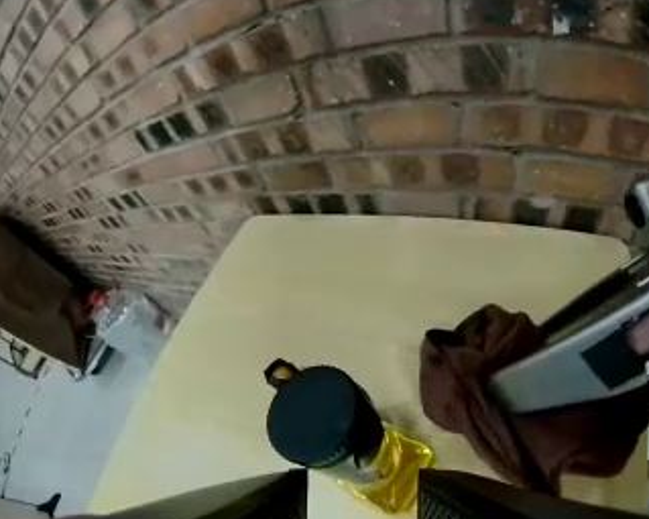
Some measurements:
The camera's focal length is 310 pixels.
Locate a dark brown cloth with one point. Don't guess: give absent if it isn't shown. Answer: x=487, y=408
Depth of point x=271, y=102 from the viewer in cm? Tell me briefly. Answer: The distance between the lens and point x=271, y=102 is 39.5cm.
